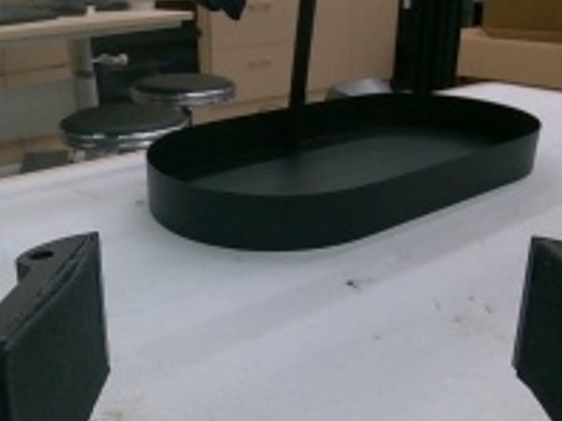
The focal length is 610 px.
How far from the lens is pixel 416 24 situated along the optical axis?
157.8 centimetres

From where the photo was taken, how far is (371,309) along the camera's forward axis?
25.6 cm

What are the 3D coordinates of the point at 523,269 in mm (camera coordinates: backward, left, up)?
(-293, -114, -28)

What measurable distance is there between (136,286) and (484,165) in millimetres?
224

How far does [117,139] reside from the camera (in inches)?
53.93

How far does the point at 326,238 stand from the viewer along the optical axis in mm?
312

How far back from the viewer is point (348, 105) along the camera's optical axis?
515 millimetres

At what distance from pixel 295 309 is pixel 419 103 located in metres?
0.322

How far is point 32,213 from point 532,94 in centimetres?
55.0

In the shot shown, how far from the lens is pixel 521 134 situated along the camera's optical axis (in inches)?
18.46

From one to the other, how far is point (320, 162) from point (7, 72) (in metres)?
2.215

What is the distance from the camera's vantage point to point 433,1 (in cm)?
153.2

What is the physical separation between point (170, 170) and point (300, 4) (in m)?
0.144

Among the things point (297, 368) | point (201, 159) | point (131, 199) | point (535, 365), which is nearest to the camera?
point (535, 365)

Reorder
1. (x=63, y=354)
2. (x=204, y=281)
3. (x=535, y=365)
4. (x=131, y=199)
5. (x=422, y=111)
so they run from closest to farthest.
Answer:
(x=63, y=354) < (x=535, y=365) < (x=204, y=281) < (x=131, y=199) < (x=422, y=111)

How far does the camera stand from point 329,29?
12.164 feet

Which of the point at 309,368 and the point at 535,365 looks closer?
the point at 535,365

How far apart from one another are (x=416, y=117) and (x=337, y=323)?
1.062ft

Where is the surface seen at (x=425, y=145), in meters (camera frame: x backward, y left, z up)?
(-0.492, -0.113, 0.051)

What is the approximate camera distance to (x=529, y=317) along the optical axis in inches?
4.73

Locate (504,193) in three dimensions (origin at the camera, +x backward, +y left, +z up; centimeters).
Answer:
(-39.2, -13.9, 1.0)

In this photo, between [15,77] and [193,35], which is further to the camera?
[193,35]

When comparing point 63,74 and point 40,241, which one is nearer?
point 40,241
